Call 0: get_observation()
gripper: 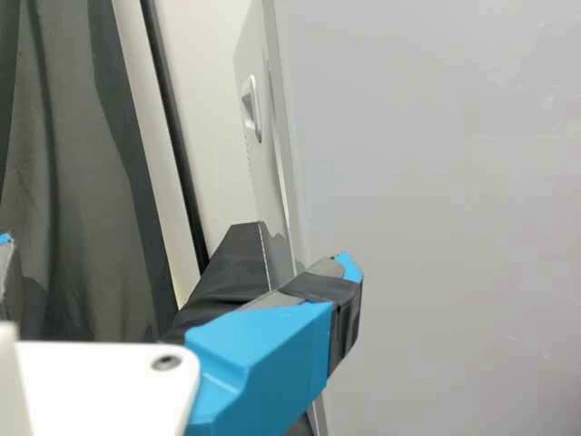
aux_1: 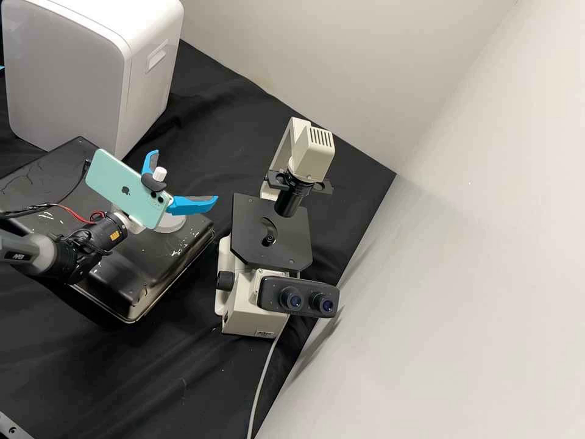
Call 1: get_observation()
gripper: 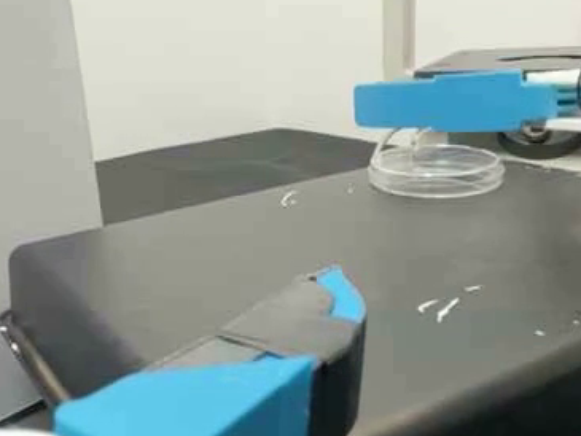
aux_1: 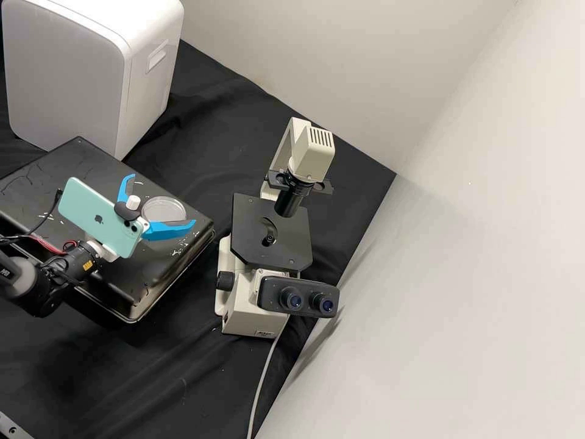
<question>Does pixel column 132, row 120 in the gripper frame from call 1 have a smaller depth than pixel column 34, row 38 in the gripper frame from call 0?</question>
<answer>No</answer>
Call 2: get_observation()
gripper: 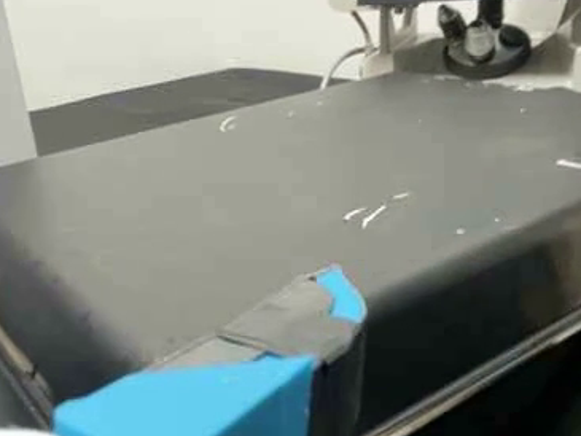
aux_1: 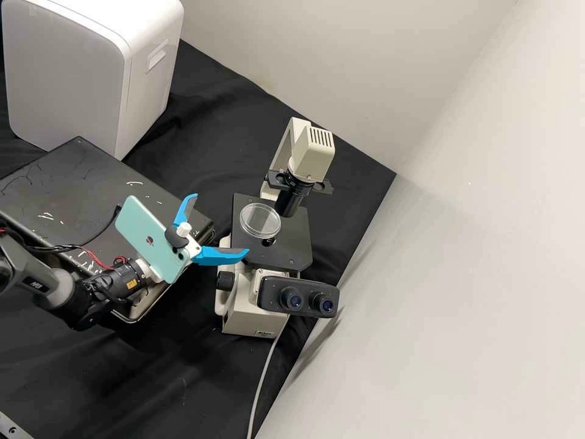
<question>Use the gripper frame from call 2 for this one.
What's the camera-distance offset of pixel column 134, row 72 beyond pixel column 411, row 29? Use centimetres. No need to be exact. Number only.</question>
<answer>70</answer>
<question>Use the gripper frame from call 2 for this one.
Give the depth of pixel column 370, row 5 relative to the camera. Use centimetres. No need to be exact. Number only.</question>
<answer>65</answer>
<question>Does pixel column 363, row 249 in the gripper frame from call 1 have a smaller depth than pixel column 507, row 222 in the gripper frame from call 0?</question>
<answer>No</answer>
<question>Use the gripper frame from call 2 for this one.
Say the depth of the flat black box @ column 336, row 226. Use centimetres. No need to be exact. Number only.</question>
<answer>28</answer>
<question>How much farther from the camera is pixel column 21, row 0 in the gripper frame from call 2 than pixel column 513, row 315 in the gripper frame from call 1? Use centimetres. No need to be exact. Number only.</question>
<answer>94</answer>
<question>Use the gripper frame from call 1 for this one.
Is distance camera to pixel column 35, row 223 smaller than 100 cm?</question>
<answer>Yes</answer>
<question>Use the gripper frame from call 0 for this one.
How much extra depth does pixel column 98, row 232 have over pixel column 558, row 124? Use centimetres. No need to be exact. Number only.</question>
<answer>71</answer>
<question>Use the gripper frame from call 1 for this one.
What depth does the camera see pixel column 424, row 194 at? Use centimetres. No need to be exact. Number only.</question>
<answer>46</answer>
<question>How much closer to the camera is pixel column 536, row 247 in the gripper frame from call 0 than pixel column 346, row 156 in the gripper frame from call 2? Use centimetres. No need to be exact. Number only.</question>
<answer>13</answer>
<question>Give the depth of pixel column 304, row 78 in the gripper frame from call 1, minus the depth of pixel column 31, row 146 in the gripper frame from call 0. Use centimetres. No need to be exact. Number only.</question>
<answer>61</answer>
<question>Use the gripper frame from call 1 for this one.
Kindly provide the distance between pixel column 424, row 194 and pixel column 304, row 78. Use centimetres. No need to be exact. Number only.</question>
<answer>108</answer>
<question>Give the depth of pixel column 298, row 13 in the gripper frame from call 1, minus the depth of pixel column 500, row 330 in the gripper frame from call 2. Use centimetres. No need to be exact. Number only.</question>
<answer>120</answer>
